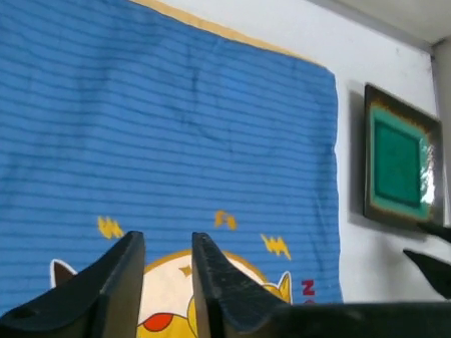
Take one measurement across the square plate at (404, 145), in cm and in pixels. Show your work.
Real span ≈ 20.4 cm
Opposite edges: (403, 228), (404, 102)
Span in pixels = √((404 − 403)² + (228 − 102)²) = 126 px
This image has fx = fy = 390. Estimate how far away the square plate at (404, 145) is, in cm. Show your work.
Depth = focal length × real span / span in pixels = 390 × 20.4 / 126 = 63.1 cm
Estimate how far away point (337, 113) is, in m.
0.534
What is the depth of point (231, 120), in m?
0.451
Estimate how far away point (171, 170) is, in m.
0.411
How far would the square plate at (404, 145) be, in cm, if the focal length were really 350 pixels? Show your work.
Depth = focal length × real span / span in pixels = 350 × 20.4 / 126 = 56.7 cm
